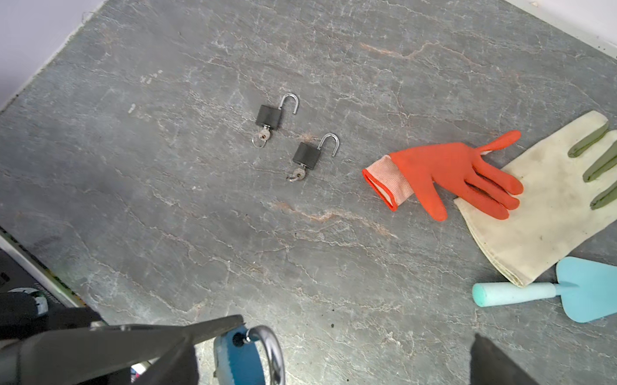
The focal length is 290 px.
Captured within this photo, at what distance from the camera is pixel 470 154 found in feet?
1.21

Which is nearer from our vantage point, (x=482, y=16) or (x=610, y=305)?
(x=610, y=305)

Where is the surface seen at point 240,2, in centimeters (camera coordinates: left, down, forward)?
(11.0, -29.7, 49.4)

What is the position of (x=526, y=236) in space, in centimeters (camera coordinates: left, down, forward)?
(-28.6, 5.3, 36.0)

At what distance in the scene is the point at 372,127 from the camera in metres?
0.42

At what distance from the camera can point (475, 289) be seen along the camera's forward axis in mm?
344

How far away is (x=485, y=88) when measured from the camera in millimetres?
416

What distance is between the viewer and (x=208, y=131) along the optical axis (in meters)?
0.45

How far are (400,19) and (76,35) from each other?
1.745 feet

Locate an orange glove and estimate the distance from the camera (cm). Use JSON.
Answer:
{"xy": [449, 172], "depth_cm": 36.8}

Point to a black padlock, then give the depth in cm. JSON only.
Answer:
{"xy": [270, 115], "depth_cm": 43.3}

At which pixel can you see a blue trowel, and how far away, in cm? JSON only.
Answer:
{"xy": [597, 292], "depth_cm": 32.9}

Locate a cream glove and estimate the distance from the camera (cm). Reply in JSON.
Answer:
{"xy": [553, 207], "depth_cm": 35.9}

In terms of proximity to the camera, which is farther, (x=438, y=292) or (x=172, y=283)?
(x=172, y=283)

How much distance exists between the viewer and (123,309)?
40.8 cm

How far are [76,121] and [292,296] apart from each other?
0.41 metres

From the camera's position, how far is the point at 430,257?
376mm

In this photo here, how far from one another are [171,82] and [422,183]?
1.332ft

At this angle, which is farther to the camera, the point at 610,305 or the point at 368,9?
the point at 368,9

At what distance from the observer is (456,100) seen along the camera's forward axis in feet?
1.37

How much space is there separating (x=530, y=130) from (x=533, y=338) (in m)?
0.26
